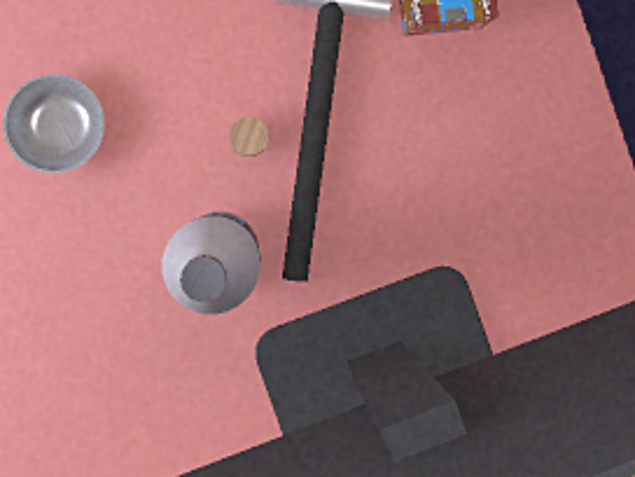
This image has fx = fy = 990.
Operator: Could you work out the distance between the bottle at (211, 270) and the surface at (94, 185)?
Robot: 331 millimeters
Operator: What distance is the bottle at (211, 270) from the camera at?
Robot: 665 millimeters
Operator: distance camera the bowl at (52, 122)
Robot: 945 millimeters
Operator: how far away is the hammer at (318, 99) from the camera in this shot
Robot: 937 millimeters
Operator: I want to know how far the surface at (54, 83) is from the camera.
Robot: 929 millimeters
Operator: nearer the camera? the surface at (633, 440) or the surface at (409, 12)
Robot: the surface at (633, 440)
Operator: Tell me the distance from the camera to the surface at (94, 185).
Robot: 954 millimeters
